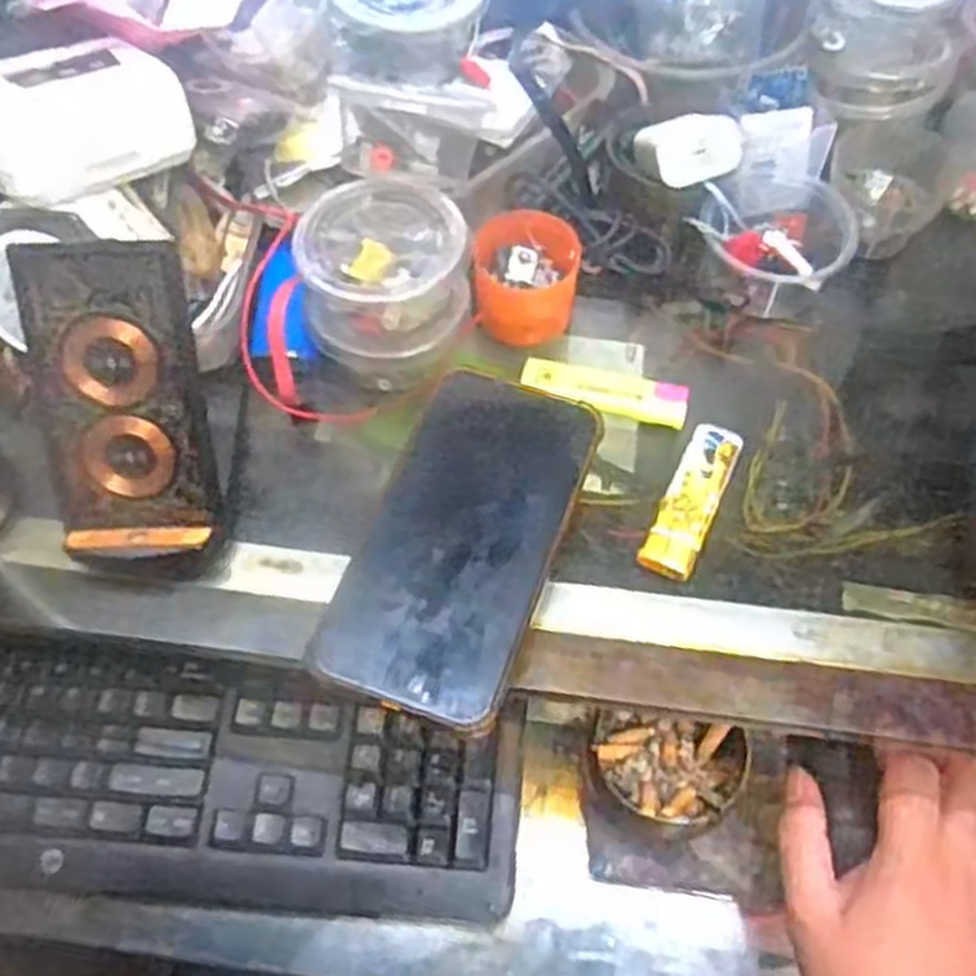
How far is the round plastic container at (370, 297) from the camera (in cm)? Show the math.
Opposite edges: (380, 178), (380, 391)
Real span across the view ≈ 10.3 cm
Apparent span = 391 - 178 = 213 px
Focal length ≈ 1010 px
Distance = focal length × real span / apparent span = 1010 × 10.3 / 213 = 48.8 cm
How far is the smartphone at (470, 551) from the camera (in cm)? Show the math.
Opposite edges: (514, 382), (393, 708)
Real span across the view ≈ 14.5 cm
Apparent span = √((514 - 393)² + (708 - 382)²) = 348 px
Distance = focal length × real span / apparent span = 1010 × 14.5 / 348 = 42.1 cm
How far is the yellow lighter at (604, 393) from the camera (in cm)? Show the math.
Opposite edges: (521, 372), (687, 410)
Real span across the view ≈ 8.3 cm
Apparent span = √((687 - 521)² + (410 - 372)²) = 170 px
Distance = focal length × real span / apparent span = 1010 × 8.3 / 170 = 49.3 cm
